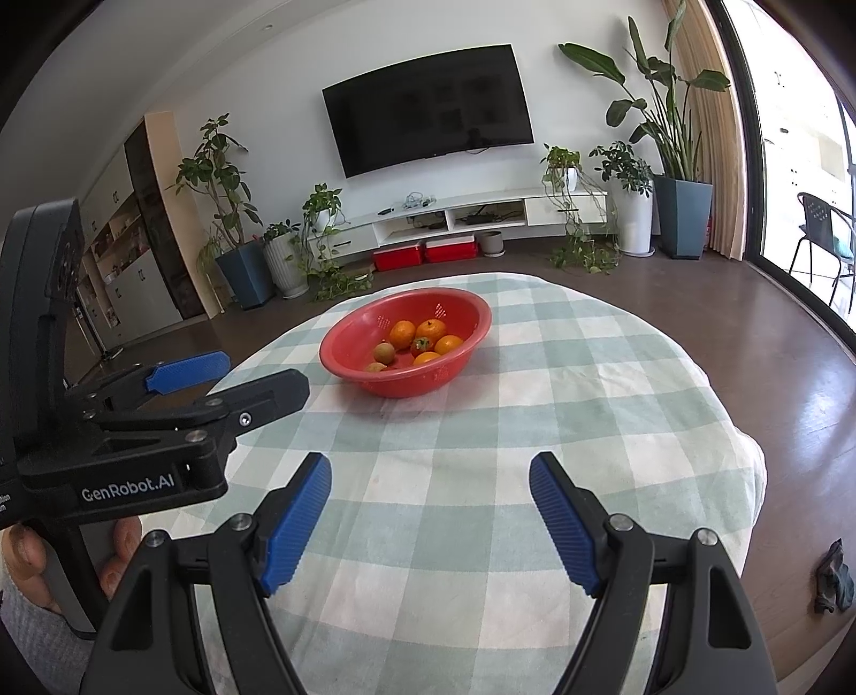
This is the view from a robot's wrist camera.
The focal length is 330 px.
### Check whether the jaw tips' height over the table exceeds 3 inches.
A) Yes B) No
A

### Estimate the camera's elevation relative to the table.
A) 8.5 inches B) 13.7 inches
A

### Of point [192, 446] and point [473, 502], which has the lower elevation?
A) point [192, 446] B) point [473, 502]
B

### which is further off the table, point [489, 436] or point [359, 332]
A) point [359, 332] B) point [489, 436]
A

